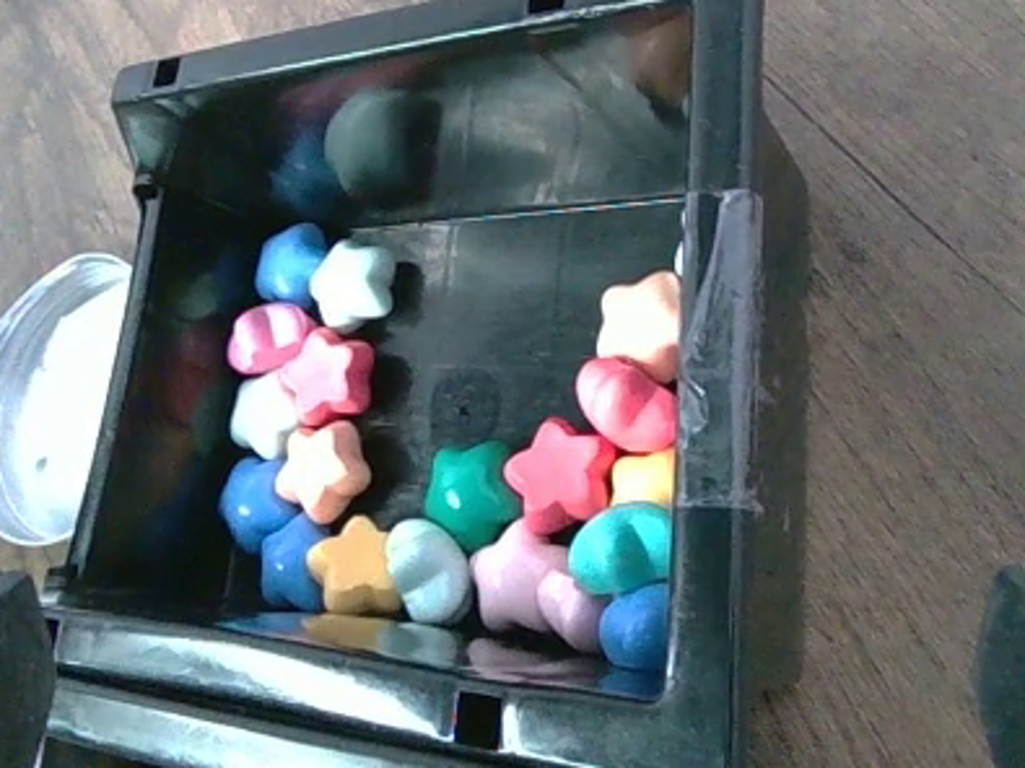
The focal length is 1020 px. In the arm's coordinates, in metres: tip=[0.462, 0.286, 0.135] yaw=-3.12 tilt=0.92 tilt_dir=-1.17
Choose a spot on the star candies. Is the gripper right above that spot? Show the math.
Star candies: pixel (450, 473)
Going straight down, the gripper lands at: (647, 645)
Offset right in the picture: about -0.065 m
Offset up in the picture: about 0.038 m
Picture right, in the arm's axes = (cos(yaw), sin(yaw)) = (cos(-3.12), sin(-3.12)) = (-1.000, -0.022)
Picture up, in the arm's axes = (-sin(yaw), cos(yaw)) = (0.022, -1.000)
Move = offset right * picture right + offset up * picture up = -0.065 * (-1.000, -0.022) + 0.038 * (0.022, -1.000) = (0.066, -0.037) m
New position = tip + move = (0.462, 0.286) + (0.066, -0.037) = (0.528, 0.249) m
Length of the move = sqrt(0.066^2 + (-0.037)^2) = 0.076 m
Lined up (within 0.02 m)? 0.076 >= 0.02, so no
